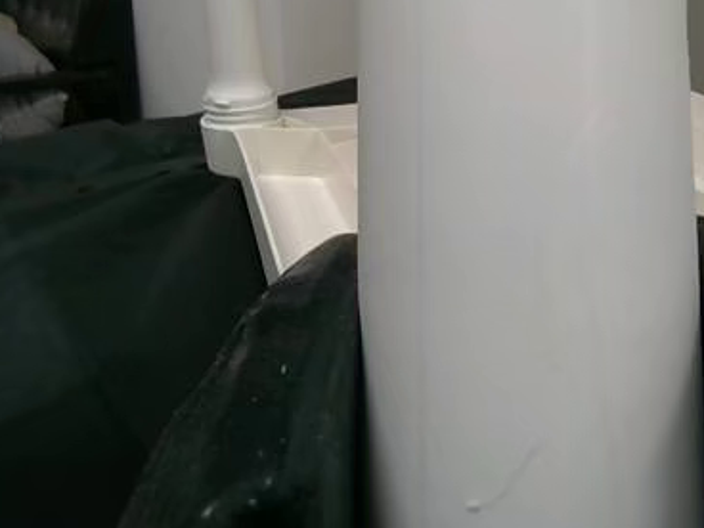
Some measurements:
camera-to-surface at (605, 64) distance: 0.066 m
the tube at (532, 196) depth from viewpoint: 0.066 m
